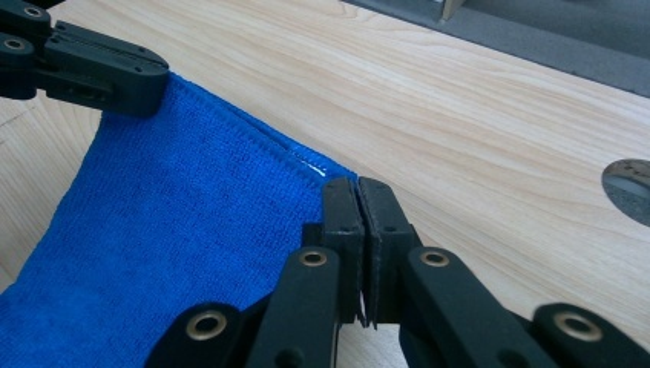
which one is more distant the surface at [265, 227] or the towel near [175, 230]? The towel near [175, 230] is farther.
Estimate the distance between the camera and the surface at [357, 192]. 9.8 centimeters.
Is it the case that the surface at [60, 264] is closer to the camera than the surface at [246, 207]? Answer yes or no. No
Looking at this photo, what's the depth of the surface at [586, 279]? Roughly 16.6 centimeters.
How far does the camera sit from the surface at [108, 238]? Its depth is about 15.8 centimeters.
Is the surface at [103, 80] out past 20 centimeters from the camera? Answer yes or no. No
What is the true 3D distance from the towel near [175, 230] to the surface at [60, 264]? approx 7.2 centimeters
